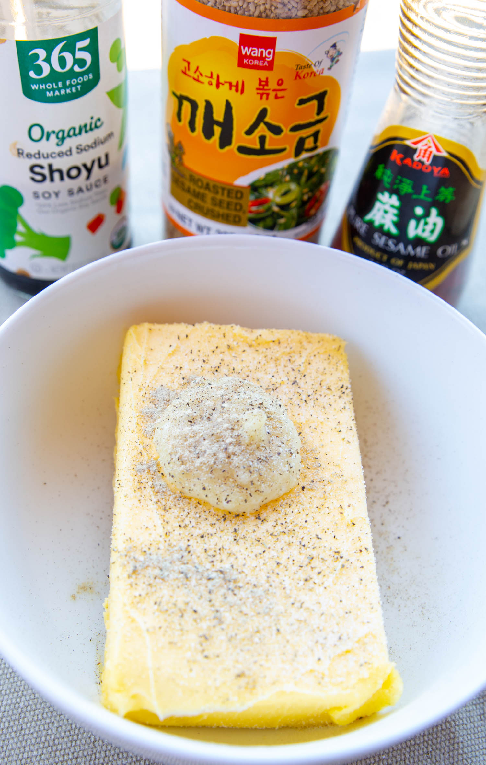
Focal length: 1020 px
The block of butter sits 25.3 cm from the camera.
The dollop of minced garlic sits 26.3 cm from the camera.
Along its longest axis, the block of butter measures 10.0 cm.
